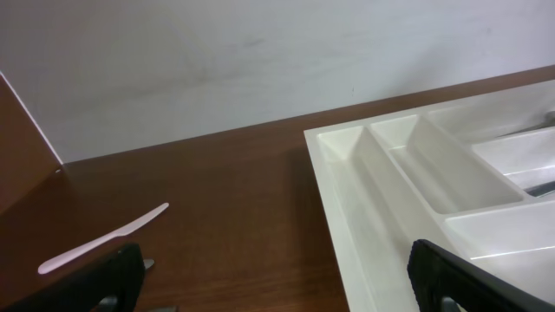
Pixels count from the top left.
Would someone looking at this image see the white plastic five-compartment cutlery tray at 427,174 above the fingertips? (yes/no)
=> Yes.
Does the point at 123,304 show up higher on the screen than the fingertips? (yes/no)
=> No.
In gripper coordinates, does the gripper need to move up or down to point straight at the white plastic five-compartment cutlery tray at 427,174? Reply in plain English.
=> For pointing at the white plastic five-compartment cutlery tray at 427,174, the required vertical shift in the gripper's own frame is down.
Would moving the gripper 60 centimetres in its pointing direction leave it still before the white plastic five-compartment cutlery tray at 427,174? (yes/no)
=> no
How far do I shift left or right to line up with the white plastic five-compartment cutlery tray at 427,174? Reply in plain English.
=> The off-center distance of the white plastic five-compartment cutlery tray at 427,174 from the gripper centerline is 0.194 metres right.
